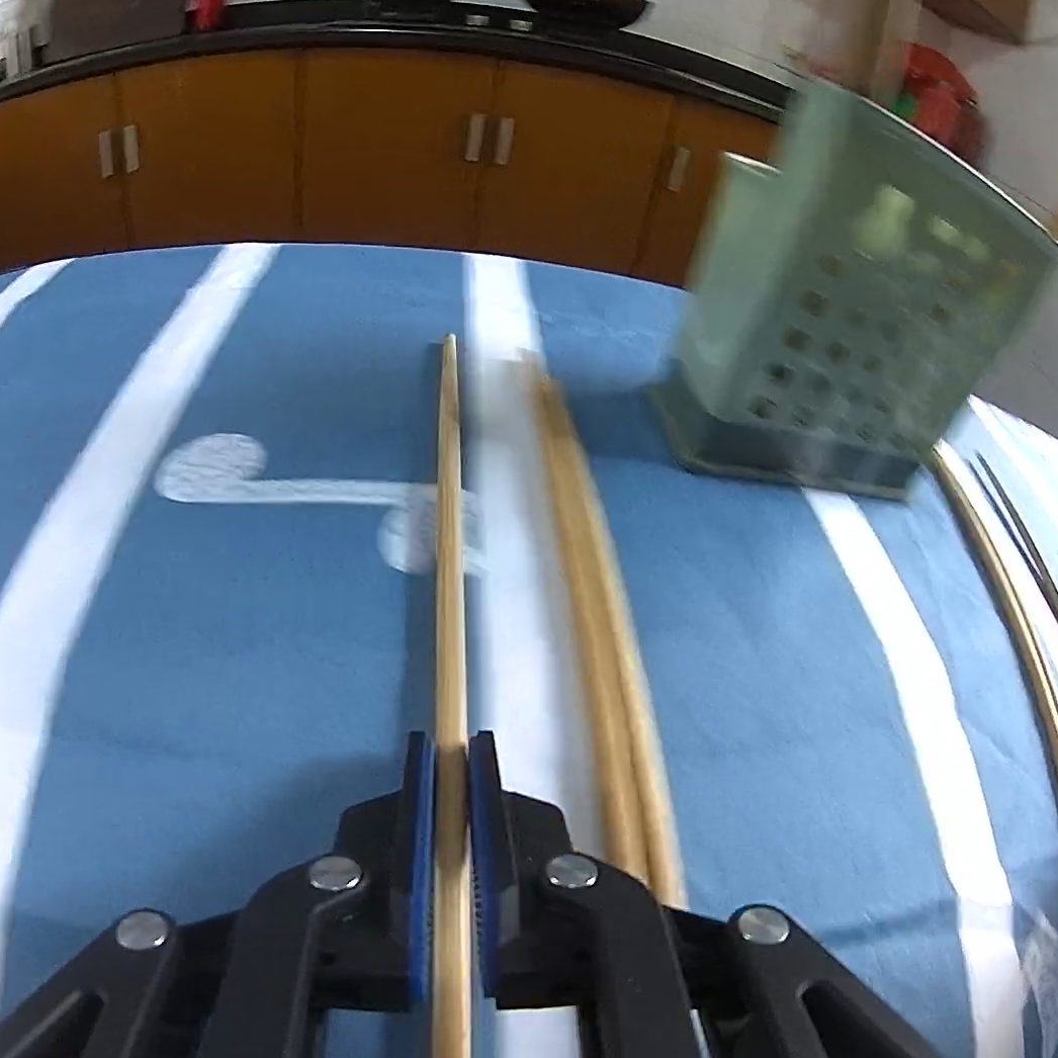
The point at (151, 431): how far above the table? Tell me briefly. It's 0.000 m up.
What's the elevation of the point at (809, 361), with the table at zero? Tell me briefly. It's 0.053 m up.
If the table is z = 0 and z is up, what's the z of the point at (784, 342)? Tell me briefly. It's 0.057 m up.
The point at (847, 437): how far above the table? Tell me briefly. Its height is 0.026 m.
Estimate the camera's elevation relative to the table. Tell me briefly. The camera is at 0.127 m.
